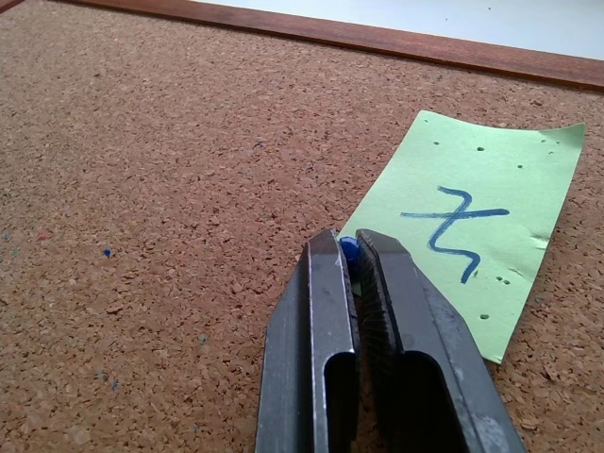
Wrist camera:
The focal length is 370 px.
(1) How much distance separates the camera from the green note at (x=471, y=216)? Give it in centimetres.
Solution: about 10.5 centimetres
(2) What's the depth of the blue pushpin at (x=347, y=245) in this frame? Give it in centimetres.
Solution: about 9.6 centimetres
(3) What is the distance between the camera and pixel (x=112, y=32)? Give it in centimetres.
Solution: about 19.3 centimetres
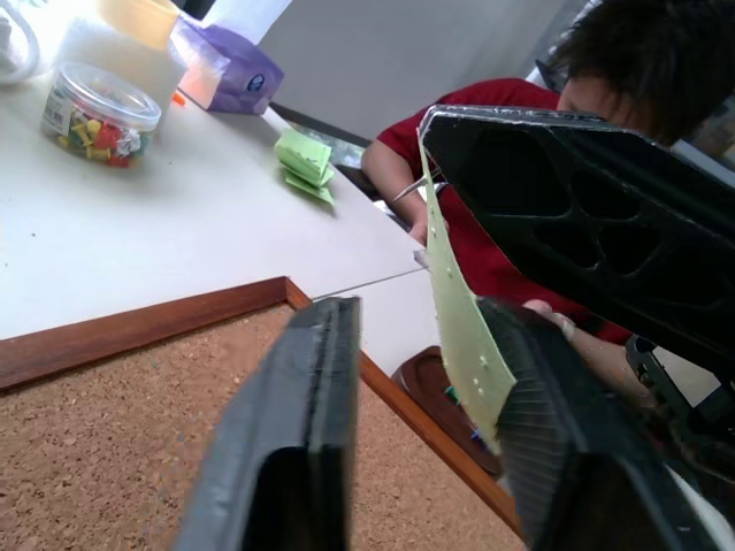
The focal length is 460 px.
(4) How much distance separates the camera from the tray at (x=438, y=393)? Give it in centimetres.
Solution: about 32.2 centimetres
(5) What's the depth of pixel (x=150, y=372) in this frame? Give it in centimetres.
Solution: about 19.6 centimetres
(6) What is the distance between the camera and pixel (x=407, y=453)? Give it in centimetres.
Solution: about 24.9 centimetres
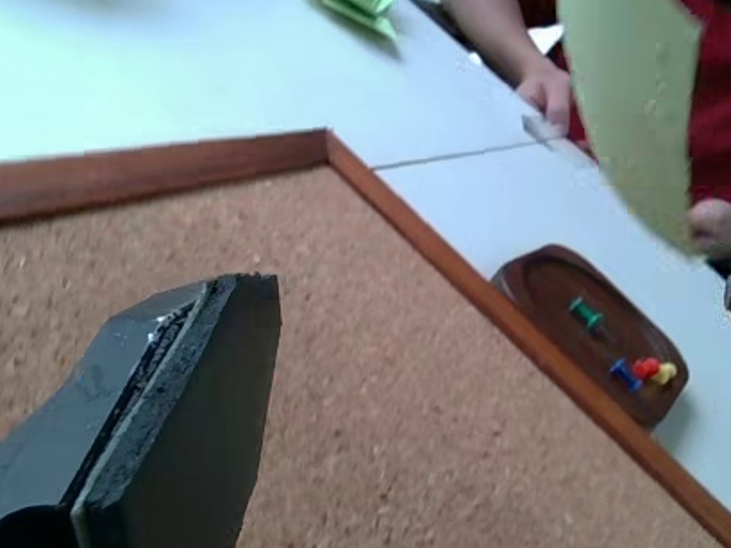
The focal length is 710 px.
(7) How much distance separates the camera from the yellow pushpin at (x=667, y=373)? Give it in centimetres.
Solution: about 33.1 centimetres
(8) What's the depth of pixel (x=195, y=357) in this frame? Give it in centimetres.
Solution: about 7.1 centimetres
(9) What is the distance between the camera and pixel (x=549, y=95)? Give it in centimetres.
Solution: about 66.2 centimetres
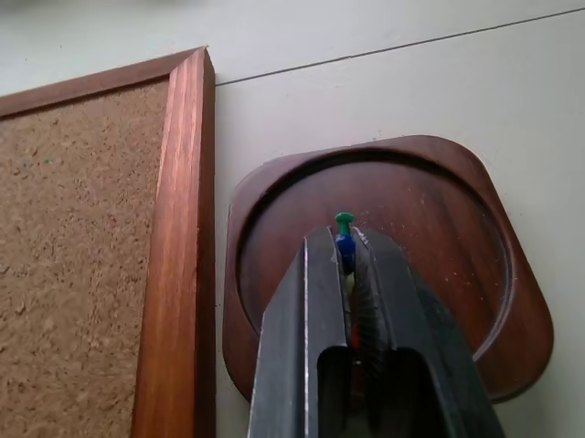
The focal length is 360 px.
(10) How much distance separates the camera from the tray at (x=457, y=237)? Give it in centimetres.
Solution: about 11.5 centimetres
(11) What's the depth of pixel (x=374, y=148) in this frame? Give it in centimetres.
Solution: about 13.5 centimetres
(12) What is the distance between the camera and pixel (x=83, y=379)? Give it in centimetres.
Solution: about 10.7 centimetres
